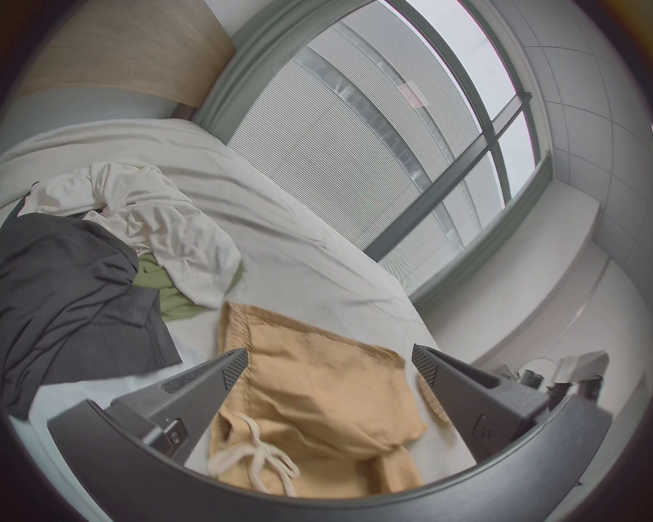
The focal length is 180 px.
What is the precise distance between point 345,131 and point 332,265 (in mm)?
889

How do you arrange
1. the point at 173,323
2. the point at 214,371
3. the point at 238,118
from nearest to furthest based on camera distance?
the point at 214,371
the point at 173,323
the point at 238,118

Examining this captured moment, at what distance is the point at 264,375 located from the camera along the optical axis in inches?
6.00

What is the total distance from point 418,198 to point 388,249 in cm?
48.5

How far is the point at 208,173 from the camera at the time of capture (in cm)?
42.8

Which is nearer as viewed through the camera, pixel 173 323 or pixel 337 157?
pixel 173 323

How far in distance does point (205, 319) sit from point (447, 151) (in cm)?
170.2

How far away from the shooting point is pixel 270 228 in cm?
48.1

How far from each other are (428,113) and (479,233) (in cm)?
125.5

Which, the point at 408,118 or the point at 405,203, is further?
the point at 405,203

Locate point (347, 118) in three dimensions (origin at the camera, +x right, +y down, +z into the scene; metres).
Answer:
(0.128, -0.883, 0.903)

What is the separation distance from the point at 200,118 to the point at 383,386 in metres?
1.346

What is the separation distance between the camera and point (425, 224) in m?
1.344

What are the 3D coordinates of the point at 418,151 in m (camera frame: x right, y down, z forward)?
(0.671, -0.800, 1.069)

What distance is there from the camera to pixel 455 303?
1.728m

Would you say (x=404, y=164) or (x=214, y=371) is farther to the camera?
(x=404, y=164)

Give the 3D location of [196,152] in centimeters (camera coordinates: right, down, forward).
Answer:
(-44.9, -37.8, 46.2)

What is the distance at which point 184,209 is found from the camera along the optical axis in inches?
8.66

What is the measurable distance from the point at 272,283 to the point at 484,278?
7.438 feet

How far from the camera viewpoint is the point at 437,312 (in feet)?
6.039

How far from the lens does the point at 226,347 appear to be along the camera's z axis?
162mm

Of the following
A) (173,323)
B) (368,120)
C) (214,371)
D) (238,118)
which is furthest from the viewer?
(368,120)

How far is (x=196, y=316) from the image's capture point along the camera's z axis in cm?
18.9
